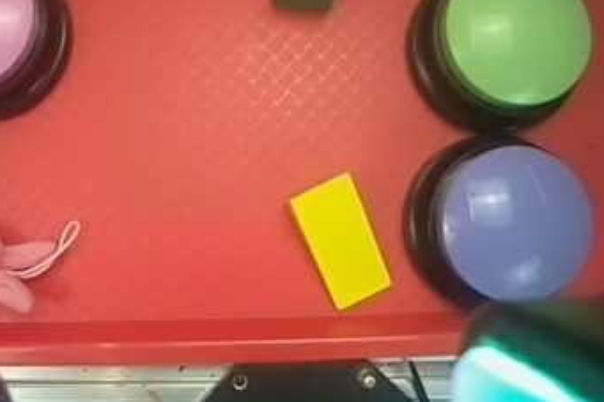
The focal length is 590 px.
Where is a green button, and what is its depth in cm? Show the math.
Pixel: (518, 23)
Endpoints: (443, 32), (590, 32)
Apparent span = 590 − 443 = 147 px
Actual span ≈ 7.1 cm
Distance = focal length × actual span ÷ apparent span = 590 × 7.1 ÷ 147 = 28.5 cm
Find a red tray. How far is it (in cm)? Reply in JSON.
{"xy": [208, 103], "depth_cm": 29.8}
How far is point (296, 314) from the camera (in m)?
0.29
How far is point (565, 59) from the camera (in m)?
0.27
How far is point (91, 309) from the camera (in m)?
0.29
